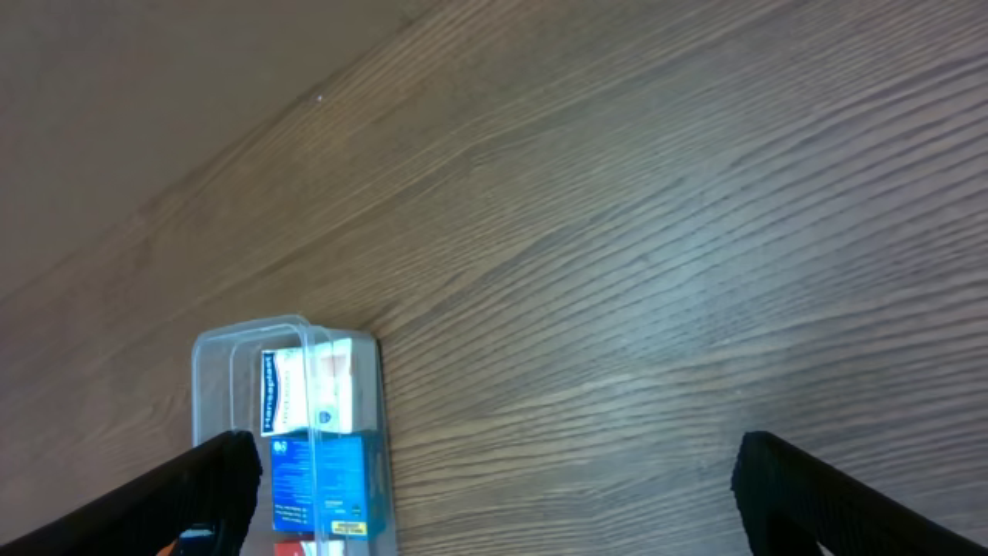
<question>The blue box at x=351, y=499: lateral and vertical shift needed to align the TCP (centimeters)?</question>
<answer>Left: 11.6 cm; down: 26.8 cm.</answer>
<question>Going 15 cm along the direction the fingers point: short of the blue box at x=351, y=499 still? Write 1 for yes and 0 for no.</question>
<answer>1</answer>
